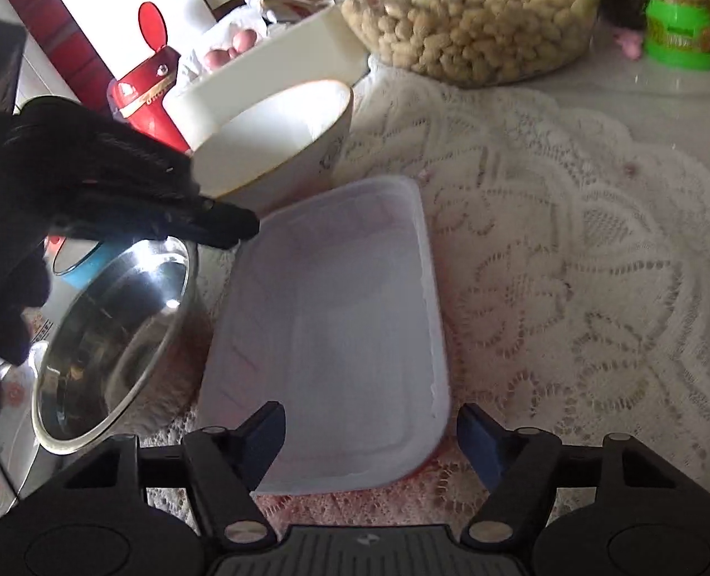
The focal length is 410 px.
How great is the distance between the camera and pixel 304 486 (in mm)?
143

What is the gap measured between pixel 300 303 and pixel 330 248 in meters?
0.043

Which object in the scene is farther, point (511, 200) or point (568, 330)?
point (511, 200)

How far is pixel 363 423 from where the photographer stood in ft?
0.599

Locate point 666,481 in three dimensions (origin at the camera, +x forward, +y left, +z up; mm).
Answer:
(58, -61, -37)

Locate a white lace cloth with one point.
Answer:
[587, 271]

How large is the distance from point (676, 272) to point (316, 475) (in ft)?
0.627

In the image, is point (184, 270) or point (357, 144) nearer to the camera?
point (184, 270)

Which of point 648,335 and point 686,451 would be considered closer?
point 686,451

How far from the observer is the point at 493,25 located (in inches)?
10.52

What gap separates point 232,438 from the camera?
92mm

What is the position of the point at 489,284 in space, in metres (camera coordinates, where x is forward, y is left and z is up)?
(0.196, -0.065, 0.002)

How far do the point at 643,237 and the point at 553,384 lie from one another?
9.5 centimetres

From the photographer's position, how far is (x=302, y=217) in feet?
0.842

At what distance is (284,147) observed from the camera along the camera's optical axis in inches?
13.21

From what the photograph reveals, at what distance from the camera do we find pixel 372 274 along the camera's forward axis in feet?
0.789

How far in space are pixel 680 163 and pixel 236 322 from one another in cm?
29.1

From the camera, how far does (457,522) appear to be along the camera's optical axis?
133 mm
